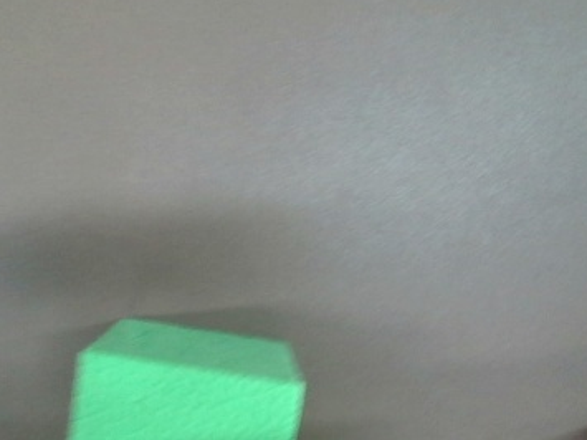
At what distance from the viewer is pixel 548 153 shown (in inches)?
9.06

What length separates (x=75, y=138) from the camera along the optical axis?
221 millimetres

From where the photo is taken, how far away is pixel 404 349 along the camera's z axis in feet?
0.747

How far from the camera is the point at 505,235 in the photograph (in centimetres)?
23.0

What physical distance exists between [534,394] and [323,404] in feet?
0.249

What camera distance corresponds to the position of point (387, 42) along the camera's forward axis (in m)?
0.227

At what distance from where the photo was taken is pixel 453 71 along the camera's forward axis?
22.8 centimetres

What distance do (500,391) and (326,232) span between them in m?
0.085

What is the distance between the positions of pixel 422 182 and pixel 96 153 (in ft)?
0.372

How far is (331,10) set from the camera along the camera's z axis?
0.226m

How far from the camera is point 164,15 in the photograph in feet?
0.730

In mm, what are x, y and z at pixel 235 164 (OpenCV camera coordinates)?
(-20, -19, 224)

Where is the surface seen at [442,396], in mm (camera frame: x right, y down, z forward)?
(53, 63, 229)

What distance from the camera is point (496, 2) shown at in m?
0.229

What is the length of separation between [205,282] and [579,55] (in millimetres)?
149

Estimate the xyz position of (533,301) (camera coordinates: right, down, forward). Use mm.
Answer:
(84, 29, 230)

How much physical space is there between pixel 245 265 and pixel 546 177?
10.8cm
